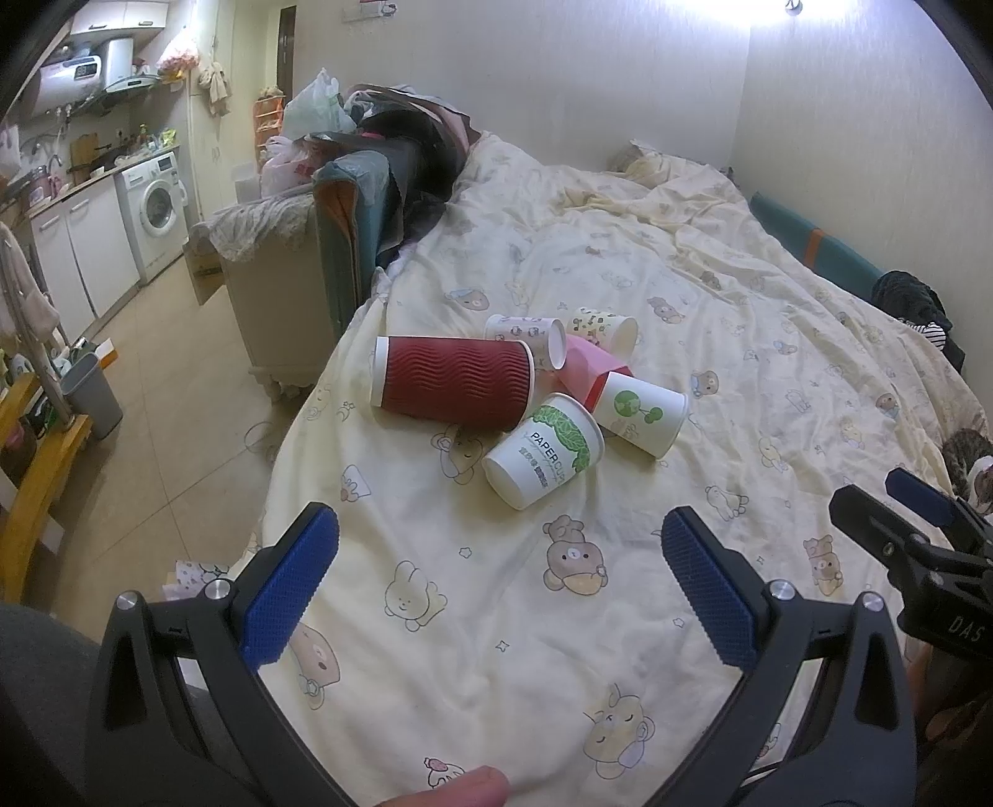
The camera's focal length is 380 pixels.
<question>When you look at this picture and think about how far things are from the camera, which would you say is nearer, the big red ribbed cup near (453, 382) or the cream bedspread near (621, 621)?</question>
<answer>The cream bedspread</answer>
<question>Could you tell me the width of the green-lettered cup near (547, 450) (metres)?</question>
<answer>0.059 metres</answer>
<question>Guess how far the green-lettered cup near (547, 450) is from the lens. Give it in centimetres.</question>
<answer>28.7 centimetres</answer>
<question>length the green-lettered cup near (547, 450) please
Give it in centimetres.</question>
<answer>9.6 centimetres</answer>
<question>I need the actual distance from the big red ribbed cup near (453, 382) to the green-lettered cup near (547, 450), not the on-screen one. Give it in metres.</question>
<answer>0.091 metres</answer>
